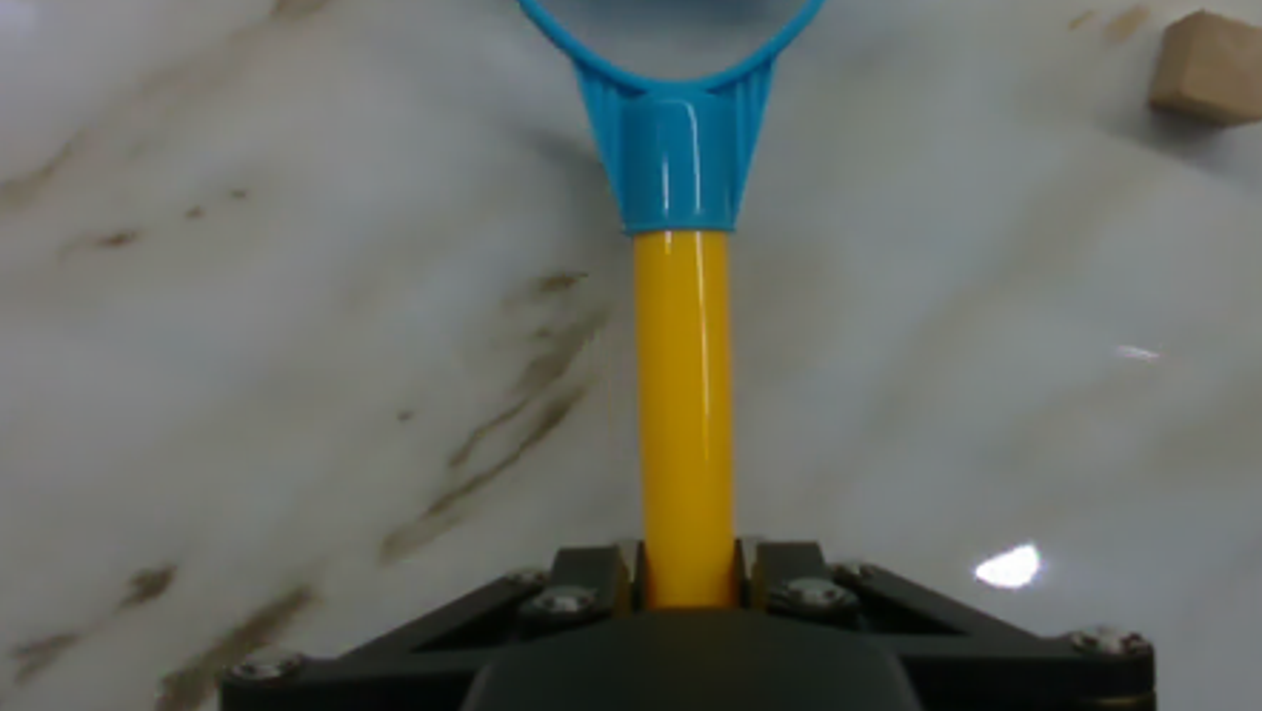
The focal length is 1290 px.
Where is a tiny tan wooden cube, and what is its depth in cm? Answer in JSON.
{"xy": [1220, 52], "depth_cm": 27.7}
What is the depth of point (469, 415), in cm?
28.2
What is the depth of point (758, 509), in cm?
28.4
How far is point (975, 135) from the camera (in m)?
0.290
